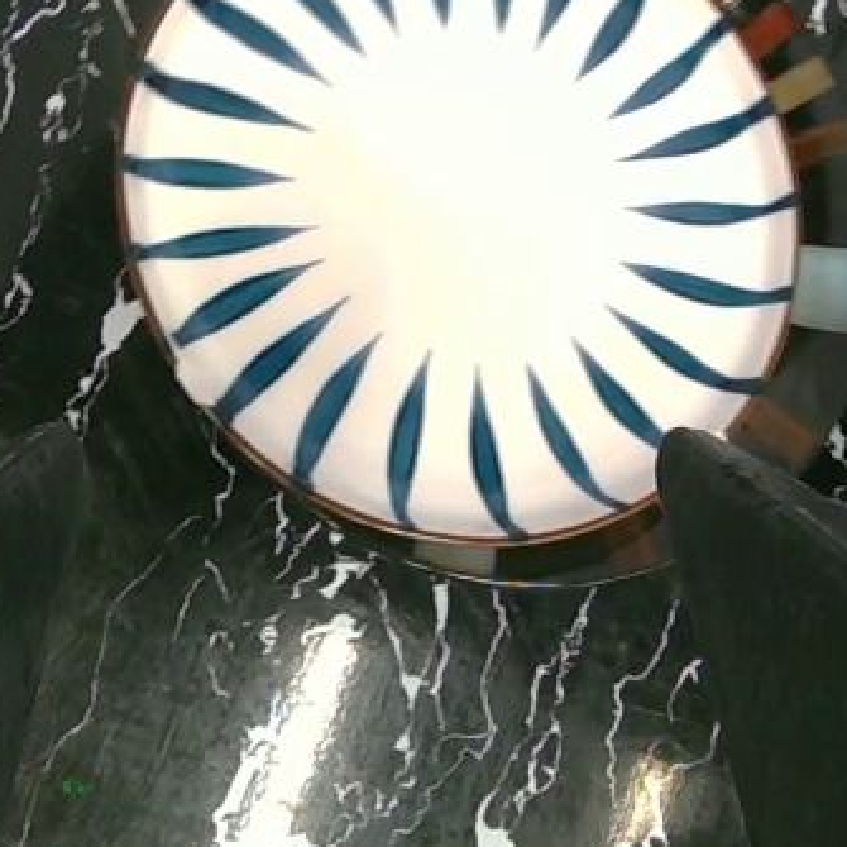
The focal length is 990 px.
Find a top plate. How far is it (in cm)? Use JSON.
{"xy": [463, 183], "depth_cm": 29.2}
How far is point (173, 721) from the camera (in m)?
0.34
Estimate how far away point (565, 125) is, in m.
0.30
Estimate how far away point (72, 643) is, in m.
0.33
